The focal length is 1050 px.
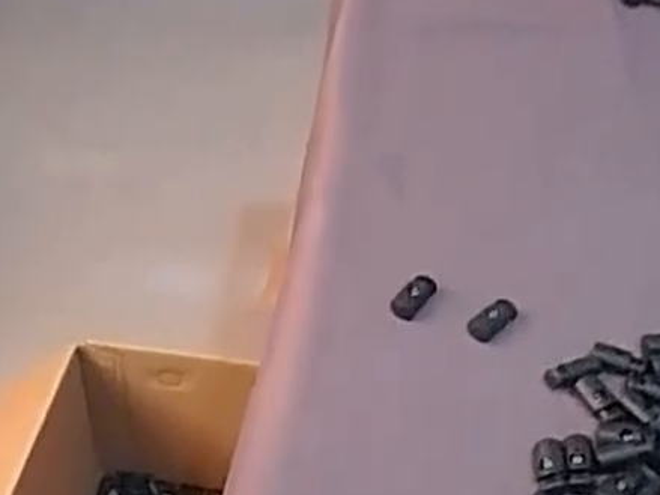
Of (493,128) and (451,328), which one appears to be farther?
(493,128)

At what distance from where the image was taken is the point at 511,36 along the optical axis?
0.58m

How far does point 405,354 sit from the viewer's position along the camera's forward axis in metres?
0.41

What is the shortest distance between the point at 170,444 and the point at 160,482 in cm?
5.9

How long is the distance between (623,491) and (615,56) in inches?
11.95

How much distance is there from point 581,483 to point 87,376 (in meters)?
0.59

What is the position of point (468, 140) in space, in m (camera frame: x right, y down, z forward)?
(0.066, -0.050, 0.503)

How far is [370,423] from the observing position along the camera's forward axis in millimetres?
387

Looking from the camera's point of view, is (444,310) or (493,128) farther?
(493,128)

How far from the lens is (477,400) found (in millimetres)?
394

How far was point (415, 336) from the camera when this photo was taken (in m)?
0.41

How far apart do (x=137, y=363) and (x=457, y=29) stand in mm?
409

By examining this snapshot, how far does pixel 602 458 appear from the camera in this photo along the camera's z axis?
0.36 meters

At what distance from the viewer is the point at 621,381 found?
0.39 meters

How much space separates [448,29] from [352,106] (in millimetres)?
87

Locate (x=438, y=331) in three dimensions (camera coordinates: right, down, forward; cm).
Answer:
(4.2, 3.3, 41.0)

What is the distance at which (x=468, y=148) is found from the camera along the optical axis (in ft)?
1.64

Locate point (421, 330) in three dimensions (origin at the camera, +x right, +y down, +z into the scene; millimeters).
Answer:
(36, 33, 411)

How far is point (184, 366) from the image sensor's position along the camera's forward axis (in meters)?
0.84

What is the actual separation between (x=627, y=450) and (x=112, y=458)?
26.44 inches

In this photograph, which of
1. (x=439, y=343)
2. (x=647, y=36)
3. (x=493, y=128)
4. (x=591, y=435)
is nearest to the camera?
(x=591, y=435)

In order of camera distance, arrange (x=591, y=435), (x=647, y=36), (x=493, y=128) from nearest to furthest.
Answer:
1. (x=591, y=435)
2. (x=493, y=128)
3. (x=647, y=36)
